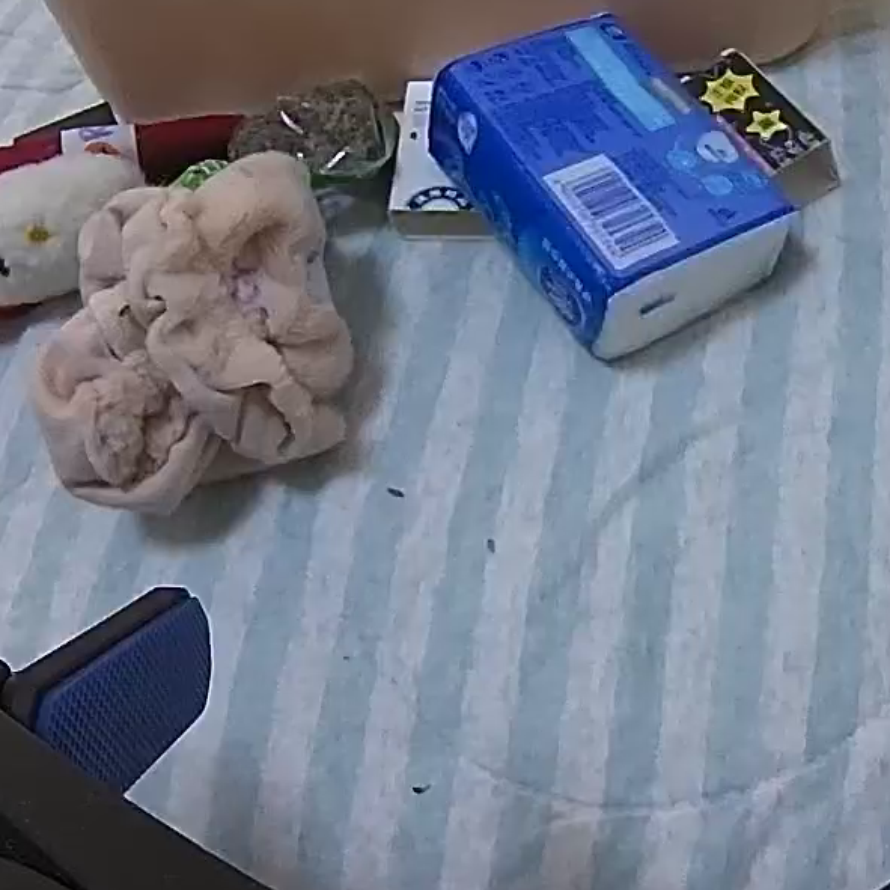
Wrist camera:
Operator: After mirroring the image left-to-right, would the red hat sit to the left or right of the dark glittery packet at 321,125?
Robot: right
Operator: If the dark glittery packet at 321,125 and the blue tissue pack swapped places, would the dark glittery packet at 321,125 end up farther right in the picture?
Robot: yes
Operator: Would light from a torch held at the blue tissue pack have to travel right or left across the picture to reach the red hat?
Robot: left
Operator: With col = int(2 * x / width), which index would the crumpled beige cloth at 199,321 get, column 0 or column 1?
Robot: column 0
Operator: Which half of the picture would contain the crumpled beige cloth at 199,321, left or right, after a flip that keeps the top and bottom edges where they are?
Robot: right
